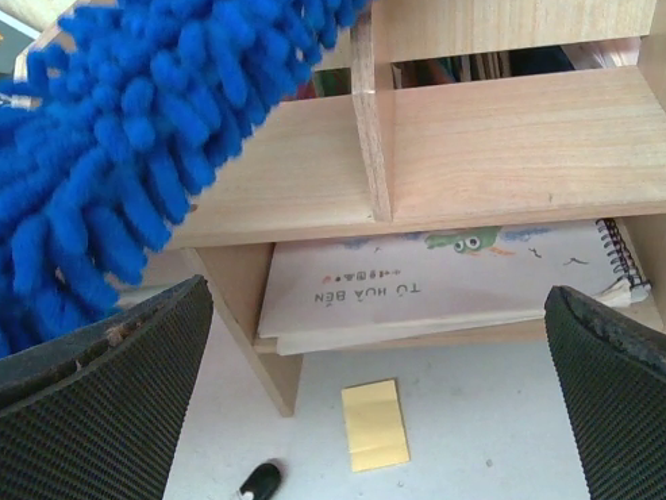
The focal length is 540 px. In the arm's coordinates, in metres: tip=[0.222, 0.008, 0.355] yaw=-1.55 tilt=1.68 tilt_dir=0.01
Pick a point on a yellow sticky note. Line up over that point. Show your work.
Yellow sticky note: at (374, 423)
Spot straight below the gripper: (416, 452)
Gap right in the picture ≈ -0.059 m
Gap up in the picture ≈ 0.133 m
Picture right, in the arm's axes = (cos(yaw), sin(yaw)) = (cos(-1.55), sin(-1.55)) = (0.021, -1.000)
Picture up, in the arm's axes = (-sin(yaw), cos(yaw)) = (1.000, 0.021)
Move = gap right × picture right + gap up × picture up = -0.059 × (0.021, -1.000) + 0.133 × (1.000, 0.021) = (0.132, 0.062) m
Goal = tip + move = (0.222, 0.008) + (0.132, 0.062) = (0.354, 0.070) m
Length of the move = √(0.132² + 0.062²) = 0.146 m
Lined up before the move (within 0.02 m)? 0.146 ≥ 0.02, so no
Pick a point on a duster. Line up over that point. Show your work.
Duster: at (157, 104)
Spot straight below the gripper: (416, 452)
Gap right in the picture ≈ -0.061 m
Gap up in the picture ≈ 0.045 m
Picture right, in the arm's axes = (cos(yaw), sin(yaw)) = (cos(-1.55), sin(-1.55)) = (0.021, -1.000)
Picture up, in the arm's axes = (-sin(yaw), cos(yaw)) = (1.000, 0.021)
Move = gap right × picture right + gap up × picture up = -0.061 × (0.021, -1.000) + 0.045 × (1.000, 0.021) = (0.044, 0.062) m
Goal = tip + move = (0.222, 0.008) + (0.044, 0.062) = (0.266, 0.070) m
Length of the move = √(0.044² + 0.062²) = 0.076 m
Lined up before the move (within 0.02 m)? 0.076 ≥ 0.02, so no
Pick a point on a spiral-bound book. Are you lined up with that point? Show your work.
Spiral-bound book: at (453, 281)
Spot straight below the gripper: (416, 452)
Gap right in the picture ≈ 0.024 m
Gap up in the picture ≈ 0.179 m
Picture right, in the arm's axes = (cos(yaw), sin(yaw)) = (cos(-1.55), sin(-1.55)) = (0.021, -1.000)
Picture up, in the arm's axes = (-sin(yaw), cos(yaw)) = (1.000, 0.021)
Move = gap right × picture right + gap up × picture up = 0.024 × (0.021, -1.000) + 0.179 × (1.000, 0.021) = (0.180, -0.020) m
Goal = tip + move = (0.222, 0.008) + (0.180, -0.020) = (0.402, -0.012) m
Length of the move = √(0.180² + (-0.020)²) = 0.181 m
Lined up (within 0.02 m)? 0.181 ≥ 0.02, so no
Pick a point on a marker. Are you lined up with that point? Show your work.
Marker: at (243, 496)
Spot straight below the gripper: (416, 452)
Gap right in the picture ≈ -0.168 m
Gap up in the picture ≈ 0.070 m, after correcting for the viewing angle (in raw pixels, the point is below the landing spot)
Picture right, in the arm's axes = (cos(yaw), sin(yaw)) = (cos(-1.55), sin(-1.55)) = (0.021, -1.000)
Picture up, in the arm's axes = (-sin(yaw), cos(yaw)) = (1.000, 0.021)
Move = gap right × picture right + gap up × picture up = -0.168 × (0.021, -1.000) + 0.070 × (1.000, 0.021) = (0.066, 0.169) m
Goal = tip + move = (0.222, 0.008) + (0.066, 0.169) = (0.288, 0.177) m
Length of the move = √(0.066² + 0.169²) = 0.181 m
Lined up (within 0.02 m)? 0.181 ≥ 0.02, so no
